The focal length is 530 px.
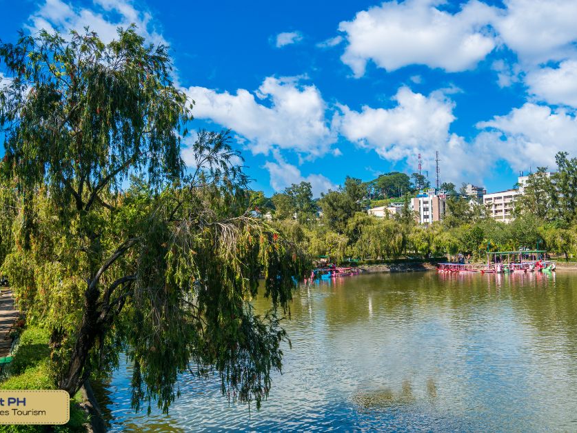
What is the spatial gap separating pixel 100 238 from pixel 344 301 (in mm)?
28683

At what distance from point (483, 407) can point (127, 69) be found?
13383 mm

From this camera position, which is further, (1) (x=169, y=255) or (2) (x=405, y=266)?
(2) (x=405, y=266)

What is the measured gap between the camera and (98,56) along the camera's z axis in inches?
469

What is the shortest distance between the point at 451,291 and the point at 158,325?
37.7 m

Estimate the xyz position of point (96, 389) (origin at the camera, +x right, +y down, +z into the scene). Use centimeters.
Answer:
(-653, 591, 1855)

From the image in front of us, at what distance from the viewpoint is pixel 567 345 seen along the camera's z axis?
889 inches

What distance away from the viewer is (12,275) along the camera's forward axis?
1424 cm

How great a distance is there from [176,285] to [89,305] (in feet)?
10.4

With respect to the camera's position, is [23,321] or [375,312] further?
[375,312]

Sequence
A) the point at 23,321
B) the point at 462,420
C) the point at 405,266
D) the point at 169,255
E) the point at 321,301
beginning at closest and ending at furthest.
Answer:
the point at 169,255 < the point at 462,420 < the point at 23,321 < the point at 321,301 < the point at 405,266

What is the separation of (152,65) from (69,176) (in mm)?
3119

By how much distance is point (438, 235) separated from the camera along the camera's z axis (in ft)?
242

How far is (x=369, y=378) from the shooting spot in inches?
745

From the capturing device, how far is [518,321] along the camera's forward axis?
2875cm

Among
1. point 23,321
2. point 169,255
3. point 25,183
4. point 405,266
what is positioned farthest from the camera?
point 405,266

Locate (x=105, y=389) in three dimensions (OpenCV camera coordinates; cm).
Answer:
(-627, 592, 1866)

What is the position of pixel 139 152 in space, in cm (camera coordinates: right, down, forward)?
(-332, -144, 1214)

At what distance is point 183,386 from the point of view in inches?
744

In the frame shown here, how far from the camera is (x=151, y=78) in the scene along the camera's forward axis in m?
11.9

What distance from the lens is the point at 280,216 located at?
34.6 feet

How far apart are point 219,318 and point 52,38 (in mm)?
7207

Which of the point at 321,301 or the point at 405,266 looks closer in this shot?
the point at 321,301
